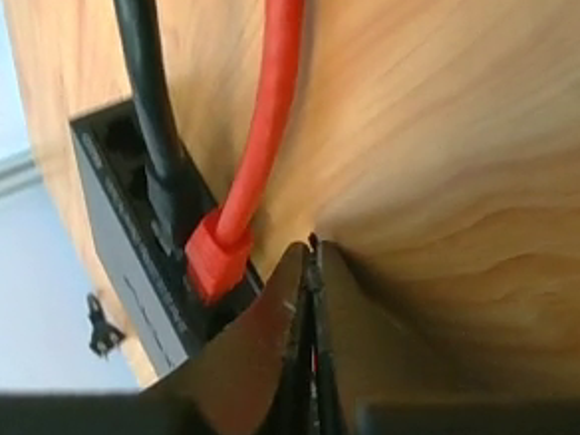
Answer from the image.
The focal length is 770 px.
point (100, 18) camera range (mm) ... 243
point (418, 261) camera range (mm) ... 117
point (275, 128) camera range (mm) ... 128
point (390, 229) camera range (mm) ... 121
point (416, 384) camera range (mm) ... 83
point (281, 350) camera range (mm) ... 93
